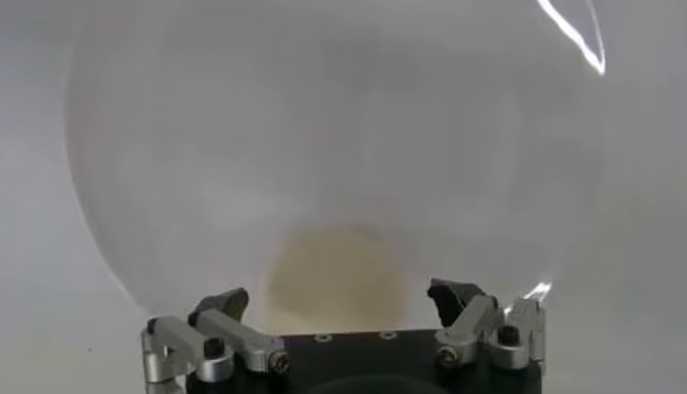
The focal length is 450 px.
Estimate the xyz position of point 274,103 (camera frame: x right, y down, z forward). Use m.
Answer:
(-0.041, -0.054, 0.257)

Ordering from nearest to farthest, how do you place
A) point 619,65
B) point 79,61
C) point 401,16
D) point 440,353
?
point 440,353 → point 79,61 → point 401,16 → point 619,65

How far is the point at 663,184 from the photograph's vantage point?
1.048ft

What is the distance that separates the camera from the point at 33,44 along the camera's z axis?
0.755 feet

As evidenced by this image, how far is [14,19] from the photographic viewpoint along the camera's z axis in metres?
0.227

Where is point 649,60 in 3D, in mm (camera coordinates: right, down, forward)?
(205, -92, 310)

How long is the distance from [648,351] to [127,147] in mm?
371

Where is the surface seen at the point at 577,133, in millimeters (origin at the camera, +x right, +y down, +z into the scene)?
(149, -40, 293)

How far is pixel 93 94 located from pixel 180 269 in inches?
4.28

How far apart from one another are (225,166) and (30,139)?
10.6 centimetres

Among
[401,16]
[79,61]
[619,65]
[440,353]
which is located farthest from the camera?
[619,65]

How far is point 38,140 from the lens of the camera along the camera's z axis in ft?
0.769

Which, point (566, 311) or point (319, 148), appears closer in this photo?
point (319, 148)

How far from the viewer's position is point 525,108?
0.930 ft

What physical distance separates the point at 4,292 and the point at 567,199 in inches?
13.49

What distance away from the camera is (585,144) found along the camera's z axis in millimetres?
296

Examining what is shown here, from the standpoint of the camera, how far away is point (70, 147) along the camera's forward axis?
0.238m

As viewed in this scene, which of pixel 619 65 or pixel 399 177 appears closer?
pixel 399 177

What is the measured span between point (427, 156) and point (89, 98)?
0.646ft

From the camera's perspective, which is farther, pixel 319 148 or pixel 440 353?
pixel 319 148

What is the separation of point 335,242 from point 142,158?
0.396 feet

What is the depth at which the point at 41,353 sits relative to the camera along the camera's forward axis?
0.246m

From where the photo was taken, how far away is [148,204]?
246mm
